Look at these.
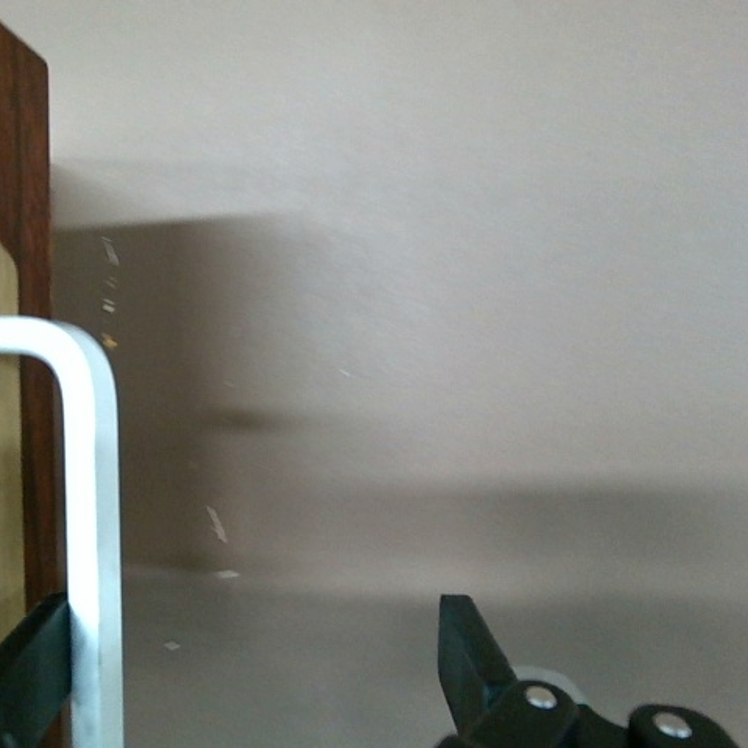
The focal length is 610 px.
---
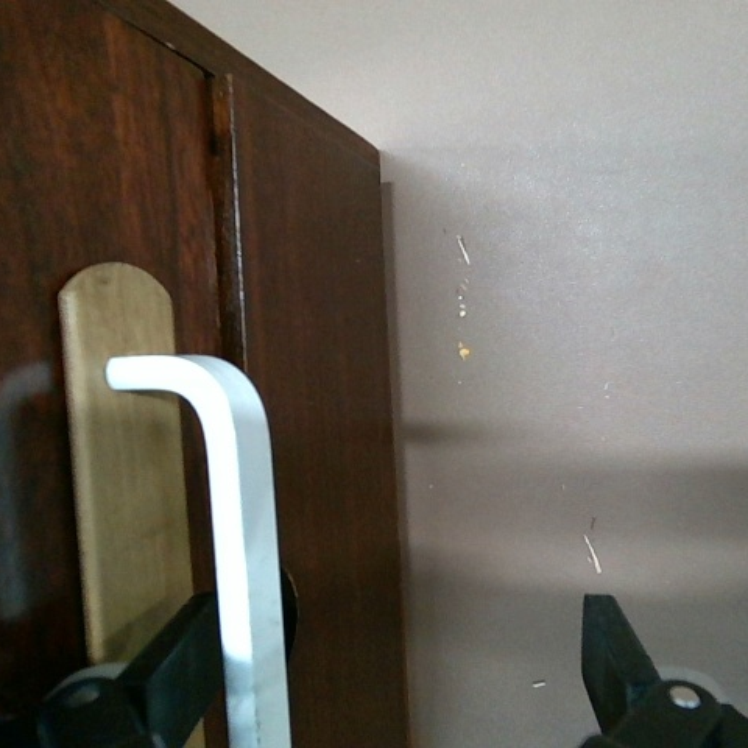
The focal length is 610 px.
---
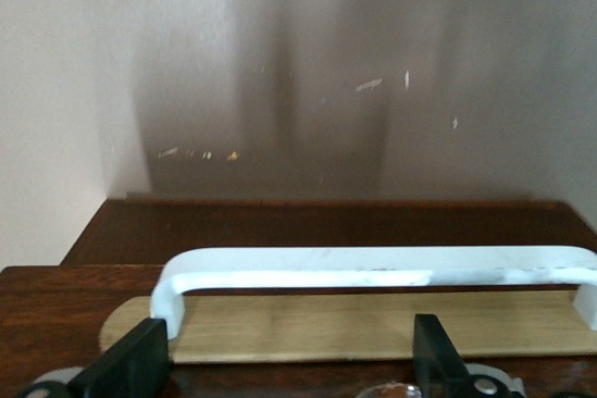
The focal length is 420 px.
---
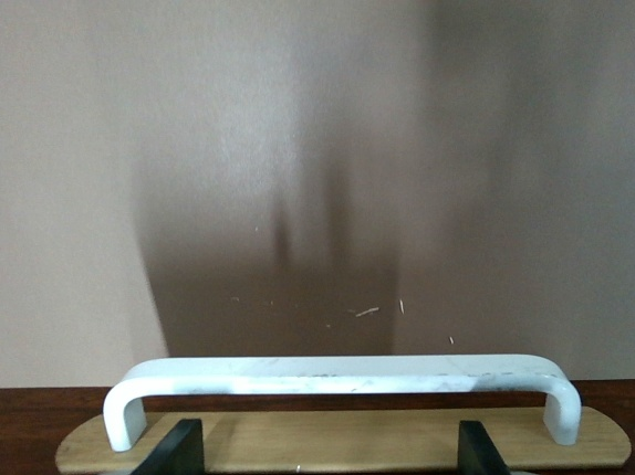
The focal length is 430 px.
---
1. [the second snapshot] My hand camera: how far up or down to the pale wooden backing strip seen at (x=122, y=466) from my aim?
Up 47 mm.
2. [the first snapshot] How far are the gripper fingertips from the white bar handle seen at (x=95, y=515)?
56 mm.
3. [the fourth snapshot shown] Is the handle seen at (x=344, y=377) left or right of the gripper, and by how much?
Right 6 mm.
